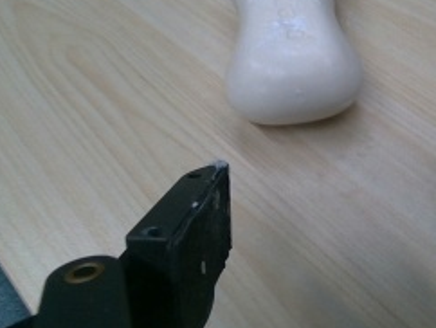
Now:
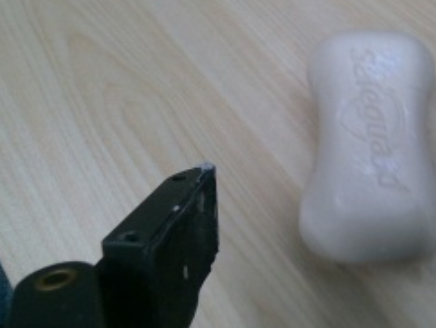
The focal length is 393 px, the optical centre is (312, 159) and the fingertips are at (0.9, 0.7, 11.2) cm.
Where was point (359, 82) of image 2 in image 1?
out of view
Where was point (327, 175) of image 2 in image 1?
[242, 44]
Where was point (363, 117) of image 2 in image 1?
out of view
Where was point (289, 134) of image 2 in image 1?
[220, 48]
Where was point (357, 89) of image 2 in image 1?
out of view
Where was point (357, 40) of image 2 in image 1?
out of view
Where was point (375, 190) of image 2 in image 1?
[284, 41]
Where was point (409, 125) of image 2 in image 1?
out of view
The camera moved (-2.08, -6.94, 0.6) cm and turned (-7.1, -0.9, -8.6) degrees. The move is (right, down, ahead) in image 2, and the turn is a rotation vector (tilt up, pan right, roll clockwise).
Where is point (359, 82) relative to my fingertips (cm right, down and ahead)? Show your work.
Same point in image 1: out of view, so can't triangulate
Depth by eye ≈ 14.3 cm
Right of the camera = (x − centre x) × depth ÷ focal length = (359 − 312) × 14.3 ÷ 393 = 1.7 cm
Down from the camera = (y − centre y) × depth ÷ focal length = (82 − 159) × 14.3 ÷ 393 = -2.8 cm
Offset = (right, down, depth) − fingertips = (1.7, -2.8, 14.3) − (0.9, 0.7, 11.2) = (0.8, -3.5, 3.1) cm
Between the fingers? no
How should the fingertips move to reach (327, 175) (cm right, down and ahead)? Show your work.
Same point in image 1: (242, 44)
Lens distortion: small
With the camera's turn undone = (242, 44) rotated by (7.1, 0.9, 8.6) degrees = (268, -20)
Parallax in y = -20 − 175 = -195 px
Pixels from centre = -20 − 159 = -179 px
Depth = (focal length × move down − pixels from centre × move ahead) ÷ parallax = (393 × (-6.94) − (-179) × 0.6) ÷ (-195) = (-2727.42 − (-107.4)) ÷ (-195) = -2620.02 ÷ (-195) = 13.4 cm
Right of the camera = (x − centre x) × depth ÷ focal length = (327 − 312) × 13.4 ÷ 393 = 0.5 cm
Down from the camera = (y − centre y) × depth ÷ focal length = (175 − 159) × 13.4 ÷ 393 = 0.5 cm
Offset = (right, down, depth) − fingertips = (0.5, 0.5, 13.4) − (0.9, 0.7, 11.2) = (-0.4, -0.2, 2.2) cm
Between the fingers? no
